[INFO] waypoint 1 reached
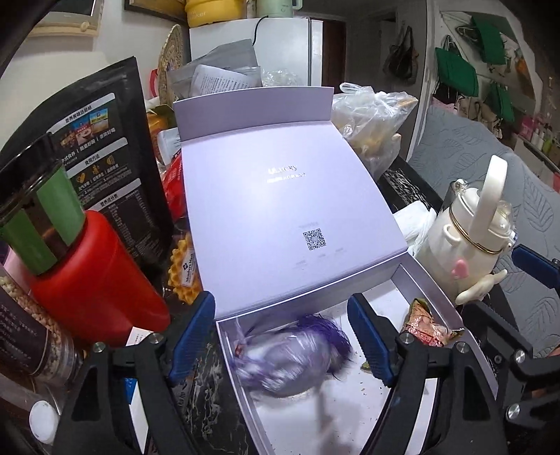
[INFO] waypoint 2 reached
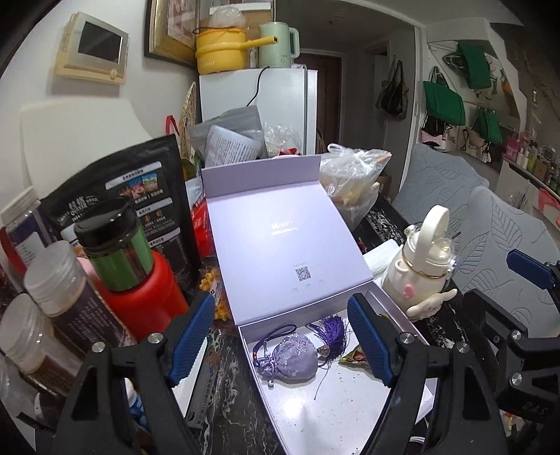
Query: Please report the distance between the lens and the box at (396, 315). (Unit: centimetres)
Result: 27.3
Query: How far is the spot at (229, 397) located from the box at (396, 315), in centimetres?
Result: 26.5
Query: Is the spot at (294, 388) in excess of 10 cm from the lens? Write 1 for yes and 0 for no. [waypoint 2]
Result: 1
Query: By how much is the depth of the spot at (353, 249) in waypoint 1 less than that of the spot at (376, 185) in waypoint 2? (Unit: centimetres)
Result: 28.9
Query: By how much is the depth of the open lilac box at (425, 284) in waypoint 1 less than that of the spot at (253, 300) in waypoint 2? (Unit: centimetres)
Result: 7.9
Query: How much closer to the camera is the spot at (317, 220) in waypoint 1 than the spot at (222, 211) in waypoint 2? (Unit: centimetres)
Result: 13.3
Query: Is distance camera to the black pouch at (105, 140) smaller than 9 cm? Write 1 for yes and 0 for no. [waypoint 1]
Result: 0
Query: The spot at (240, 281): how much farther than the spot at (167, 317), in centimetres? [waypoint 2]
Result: 7.4
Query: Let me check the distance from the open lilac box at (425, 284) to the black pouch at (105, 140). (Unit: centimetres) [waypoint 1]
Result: 37.4
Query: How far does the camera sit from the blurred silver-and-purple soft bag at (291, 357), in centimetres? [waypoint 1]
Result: 16.2
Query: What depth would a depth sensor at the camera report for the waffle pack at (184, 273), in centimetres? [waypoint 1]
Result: 22.0
